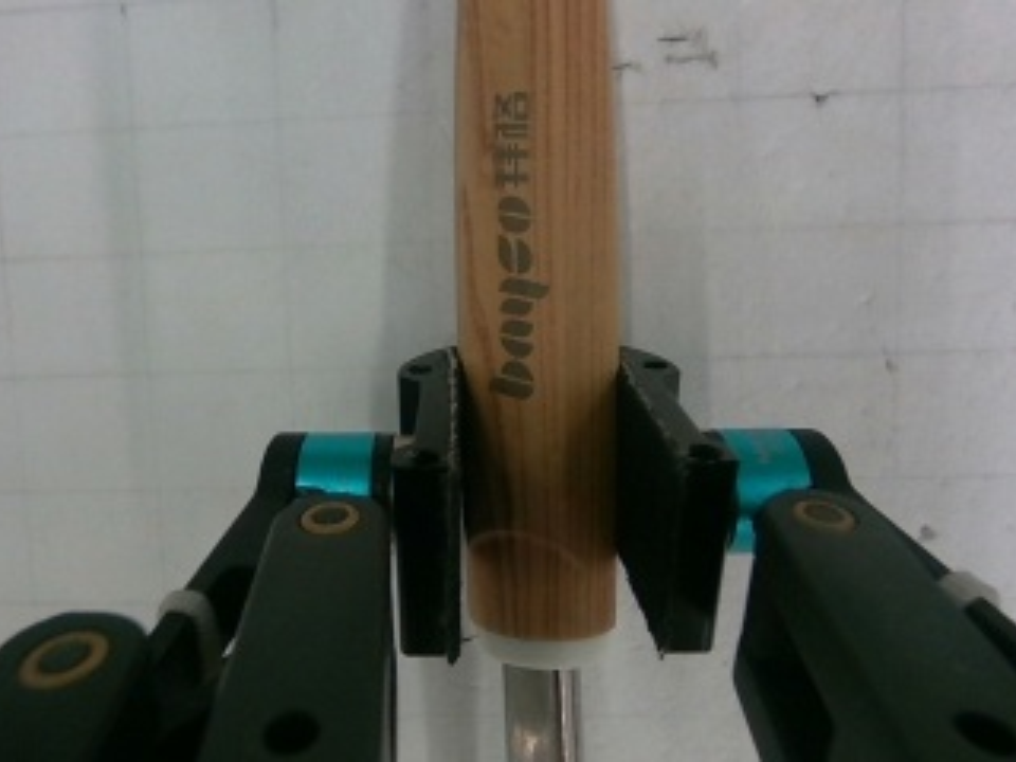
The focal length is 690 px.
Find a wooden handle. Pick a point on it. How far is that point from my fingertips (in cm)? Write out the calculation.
Where the fingertips would meet: pixel (515, 420), depth ≈ 11.2 cm
Wooden handle: pixel (538, 230), depth ≈ 8.1 cm
Ahead = object depth − fingertip depth = 8.1 − 11.2 = -3.1 cm
Right of the fingertips ≈ 0.0 cm
Down from the fingertips ≈ -2.4 cm
Distance = √(ahead² + right² + down²) = √((-3.1)² + 0.0² + (-2.4)²) = 3.9 cm
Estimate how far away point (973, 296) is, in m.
0.10
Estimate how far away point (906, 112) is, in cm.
10.2
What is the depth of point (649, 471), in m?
0.07
